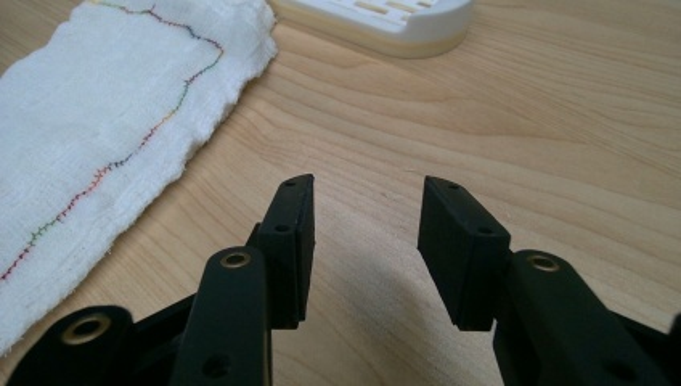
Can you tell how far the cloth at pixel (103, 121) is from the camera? 0.165 metres
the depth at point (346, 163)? 0.154 metres
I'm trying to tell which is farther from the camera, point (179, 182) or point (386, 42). Point (386, 42)
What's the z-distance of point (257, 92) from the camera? 0.183 metres
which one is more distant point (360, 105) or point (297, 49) Point (297, 49)
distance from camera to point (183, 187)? 0.151 metres
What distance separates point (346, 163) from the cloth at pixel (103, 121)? 0.118 metres
